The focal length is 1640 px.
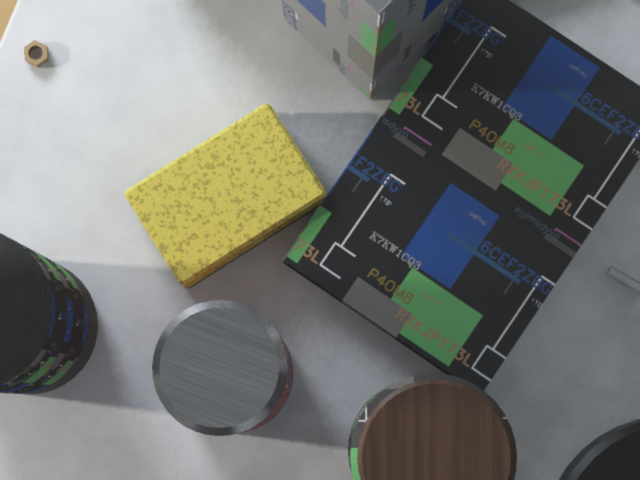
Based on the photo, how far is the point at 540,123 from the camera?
0.91 meters

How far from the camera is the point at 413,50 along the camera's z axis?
36.09 inches

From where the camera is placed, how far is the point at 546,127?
35.67 inches

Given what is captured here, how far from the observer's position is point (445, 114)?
0.91 meters

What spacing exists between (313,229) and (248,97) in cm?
8.9

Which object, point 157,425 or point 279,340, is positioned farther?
point 157,425

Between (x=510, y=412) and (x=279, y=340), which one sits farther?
(x=510, y=412)

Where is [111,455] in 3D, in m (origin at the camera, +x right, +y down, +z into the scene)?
(-0.116, 0.120, 0.912)

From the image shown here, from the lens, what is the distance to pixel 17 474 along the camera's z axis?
2.989ft

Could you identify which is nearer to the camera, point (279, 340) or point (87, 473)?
point (279, 340)

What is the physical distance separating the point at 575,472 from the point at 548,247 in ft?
0.40

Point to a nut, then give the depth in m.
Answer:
[32, 47], 0.932 m

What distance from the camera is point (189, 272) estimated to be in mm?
891

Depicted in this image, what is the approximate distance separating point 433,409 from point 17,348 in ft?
0.63

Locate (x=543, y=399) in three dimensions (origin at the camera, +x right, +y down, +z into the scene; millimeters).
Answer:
(124, 89, 913)

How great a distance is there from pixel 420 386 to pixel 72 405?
241 mm

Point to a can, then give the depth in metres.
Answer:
(222, 368), 0.794 metres

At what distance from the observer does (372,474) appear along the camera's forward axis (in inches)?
29.82

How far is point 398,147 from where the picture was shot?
0.91 metres
